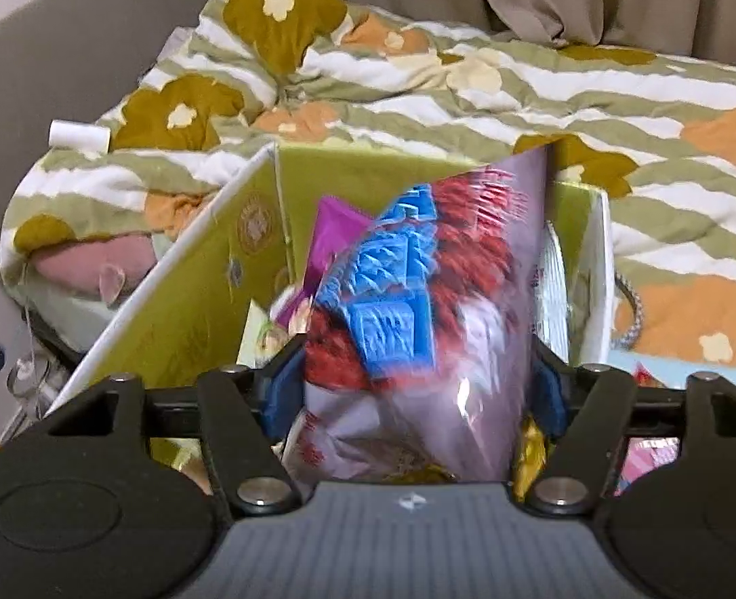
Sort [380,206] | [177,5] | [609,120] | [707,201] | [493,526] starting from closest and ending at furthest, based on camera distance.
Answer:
[493,526] < [380,206] < [707,201] < [609,120] < [177,5]

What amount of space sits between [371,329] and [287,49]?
1044 mm

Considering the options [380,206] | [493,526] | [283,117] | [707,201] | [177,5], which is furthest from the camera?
[177,5]

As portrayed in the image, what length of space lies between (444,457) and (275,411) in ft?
0.119

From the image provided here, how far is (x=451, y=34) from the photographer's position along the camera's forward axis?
3.700 feet

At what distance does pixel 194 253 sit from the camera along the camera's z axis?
305 millimetres

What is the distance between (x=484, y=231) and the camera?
0.117m

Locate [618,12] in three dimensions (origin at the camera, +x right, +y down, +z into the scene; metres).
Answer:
(0.595, -0.674, 0.956)

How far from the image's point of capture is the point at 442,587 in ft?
0.152

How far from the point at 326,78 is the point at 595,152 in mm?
570

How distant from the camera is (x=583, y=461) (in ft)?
0.213

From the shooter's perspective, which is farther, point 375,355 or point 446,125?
point 446,125

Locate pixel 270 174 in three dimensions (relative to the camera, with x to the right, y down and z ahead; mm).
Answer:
(-72, -90, 357)

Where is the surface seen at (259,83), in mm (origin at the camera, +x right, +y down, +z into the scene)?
(-242, -460, 1006)

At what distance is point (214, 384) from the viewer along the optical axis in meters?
0.095

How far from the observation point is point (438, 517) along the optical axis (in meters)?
0.057

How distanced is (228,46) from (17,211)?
60.5 cm

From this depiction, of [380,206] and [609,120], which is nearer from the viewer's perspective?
[380,206]

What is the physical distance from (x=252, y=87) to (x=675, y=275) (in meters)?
0.884

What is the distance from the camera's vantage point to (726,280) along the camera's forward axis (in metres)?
0.553

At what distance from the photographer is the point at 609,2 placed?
946 millimetres

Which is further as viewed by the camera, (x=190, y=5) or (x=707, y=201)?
(x=190, y=5)

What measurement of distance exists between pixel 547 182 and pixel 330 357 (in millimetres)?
72
